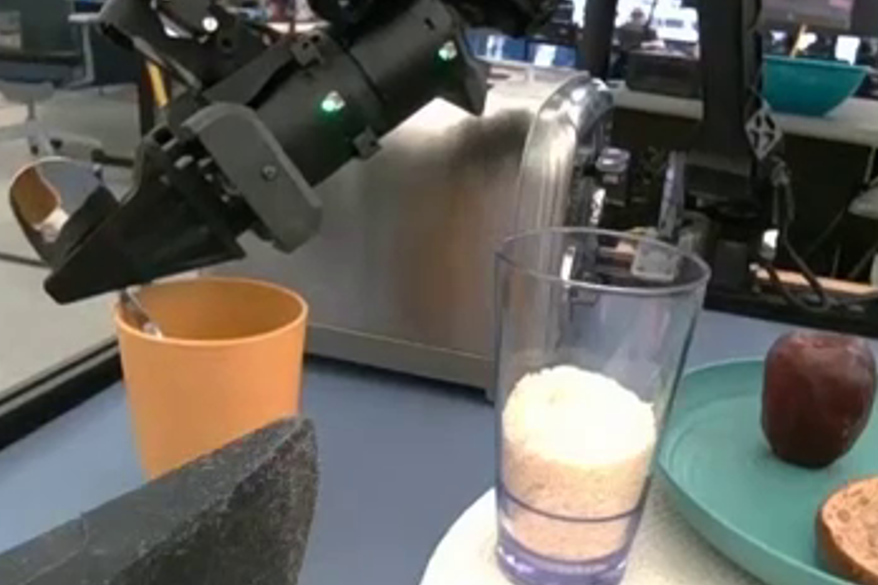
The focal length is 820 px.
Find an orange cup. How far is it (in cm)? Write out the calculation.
Position in the image: (213, 371)
Edges: (128, 386), (301, 351)
Apparent span = √((301 − 128)² + (386 − 351)²) = 177 px
Actual span ≈ 7.3 cm
Depth = focal length × actual span / apparent span = 820 × 7.3 / 177 = 33.8 cm
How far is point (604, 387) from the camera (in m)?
0.324
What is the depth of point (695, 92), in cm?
111.0
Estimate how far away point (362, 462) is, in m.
0.457
